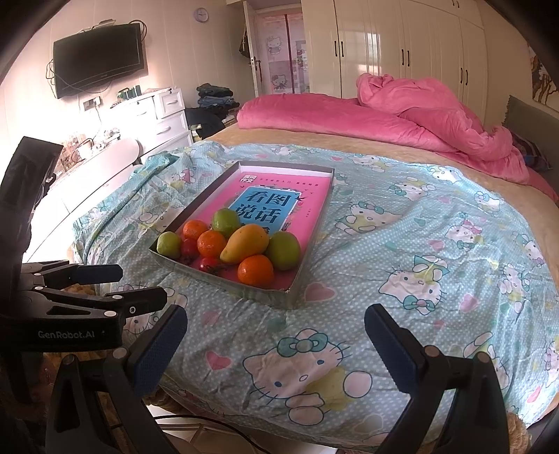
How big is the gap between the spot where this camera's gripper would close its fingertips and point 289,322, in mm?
113

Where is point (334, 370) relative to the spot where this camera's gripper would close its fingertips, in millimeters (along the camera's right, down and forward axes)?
(56, 91, 55)

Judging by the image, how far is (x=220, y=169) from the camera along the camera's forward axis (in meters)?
0.498

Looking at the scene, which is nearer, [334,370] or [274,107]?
[334,370]

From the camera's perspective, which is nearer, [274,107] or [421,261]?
[421,261]

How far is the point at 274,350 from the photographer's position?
0.205m

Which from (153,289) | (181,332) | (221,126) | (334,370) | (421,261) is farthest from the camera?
(221,126)

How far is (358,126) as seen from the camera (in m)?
0.687

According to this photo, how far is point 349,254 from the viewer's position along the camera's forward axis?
0.286 metres

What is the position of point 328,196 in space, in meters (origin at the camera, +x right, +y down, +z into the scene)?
(0.086, -0.081, 0.348)

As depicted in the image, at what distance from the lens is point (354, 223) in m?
0.343

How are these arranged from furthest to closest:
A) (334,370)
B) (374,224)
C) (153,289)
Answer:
(374,224), (334,370), (153,289)

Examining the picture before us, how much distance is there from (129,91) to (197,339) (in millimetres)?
1694

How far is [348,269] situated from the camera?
27.3cm

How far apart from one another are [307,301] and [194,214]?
0.258m

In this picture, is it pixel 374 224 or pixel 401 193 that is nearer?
pixel 374 224

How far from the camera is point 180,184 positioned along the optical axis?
0.476 metres

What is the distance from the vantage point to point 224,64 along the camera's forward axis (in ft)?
6.212

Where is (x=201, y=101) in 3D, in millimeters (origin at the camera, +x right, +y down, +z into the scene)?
(-813, -1522, 1813)

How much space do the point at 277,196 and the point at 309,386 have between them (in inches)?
12.75

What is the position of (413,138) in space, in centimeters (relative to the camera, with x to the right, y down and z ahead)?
(51.4, -40.1, 61.9)

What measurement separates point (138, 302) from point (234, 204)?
299mm

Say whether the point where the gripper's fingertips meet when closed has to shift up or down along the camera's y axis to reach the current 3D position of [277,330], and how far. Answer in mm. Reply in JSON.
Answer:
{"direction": "down", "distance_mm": 58}

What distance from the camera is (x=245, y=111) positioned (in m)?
0.850

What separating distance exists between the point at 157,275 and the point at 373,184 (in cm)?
46.6

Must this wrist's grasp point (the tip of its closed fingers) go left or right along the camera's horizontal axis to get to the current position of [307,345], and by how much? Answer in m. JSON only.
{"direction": "right", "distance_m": 0.030}

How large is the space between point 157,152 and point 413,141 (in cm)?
153.0
